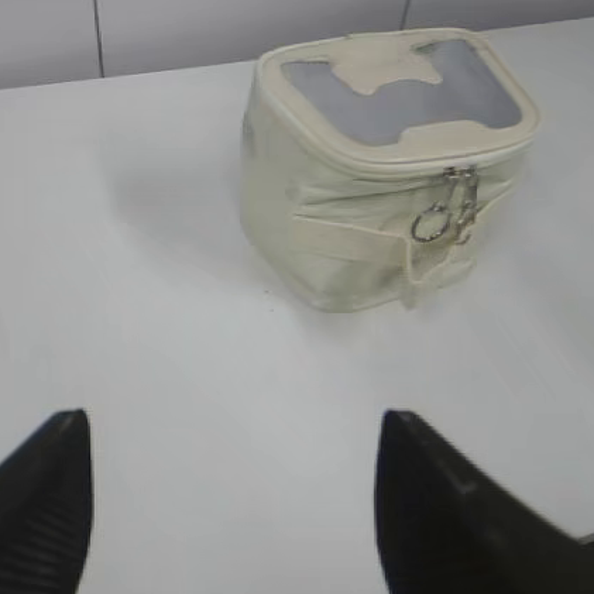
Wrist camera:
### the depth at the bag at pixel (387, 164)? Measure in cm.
39.7 cm

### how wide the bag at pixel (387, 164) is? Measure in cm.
19.2 cm

